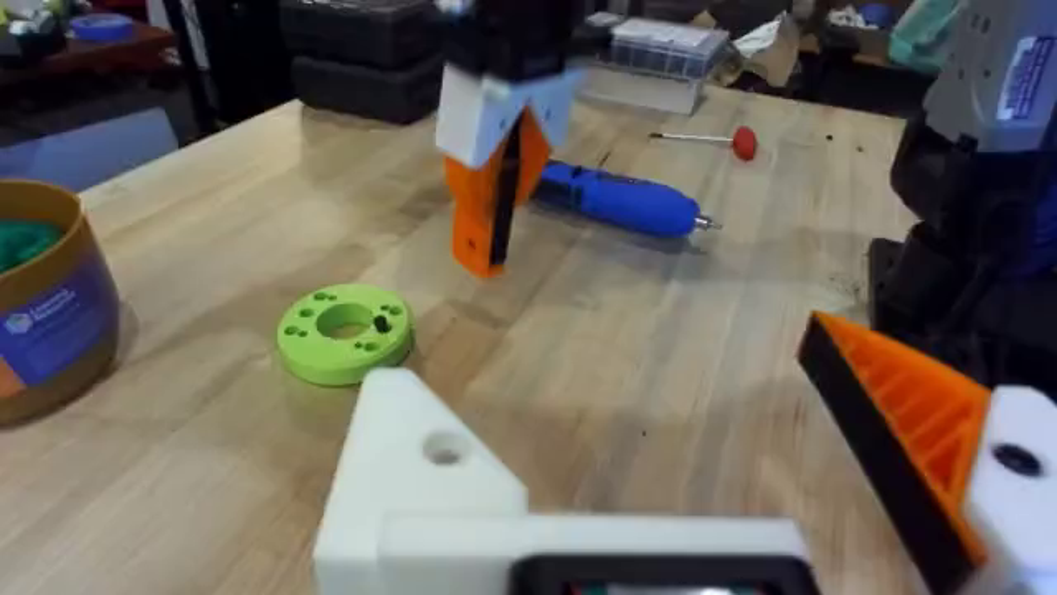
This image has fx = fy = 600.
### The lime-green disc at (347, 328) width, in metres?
0.087

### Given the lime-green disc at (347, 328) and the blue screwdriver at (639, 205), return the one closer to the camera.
lime-green disc

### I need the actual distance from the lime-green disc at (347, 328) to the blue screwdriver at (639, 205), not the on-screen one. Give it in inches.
10.6

